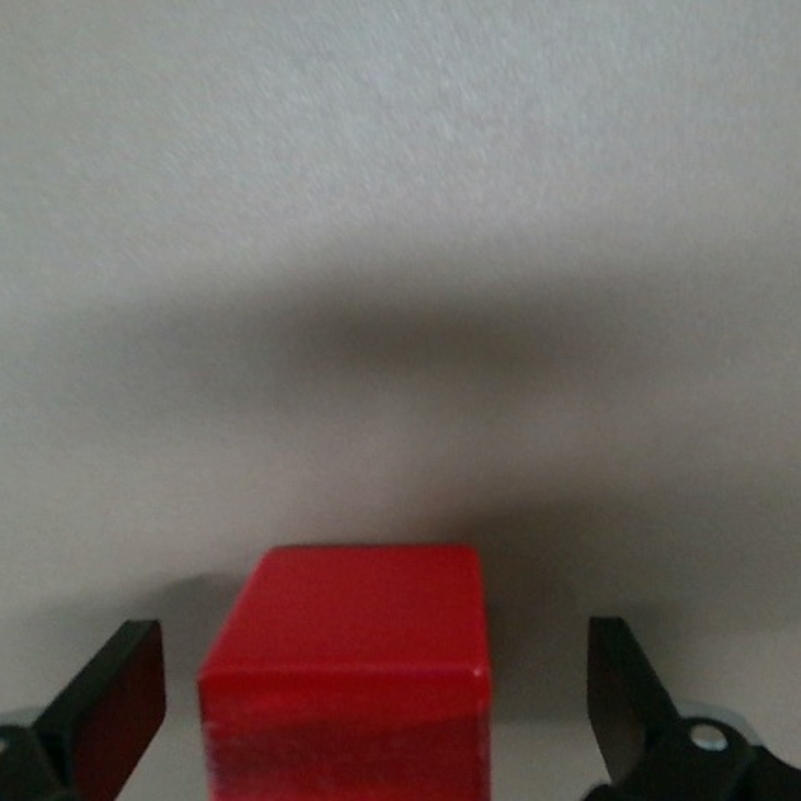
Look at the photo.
How distant is the red block @ (346,662) from the gripper fingertips? Give it in centimetres.
Around 4.4 centimetres to the red block @ (346,662).
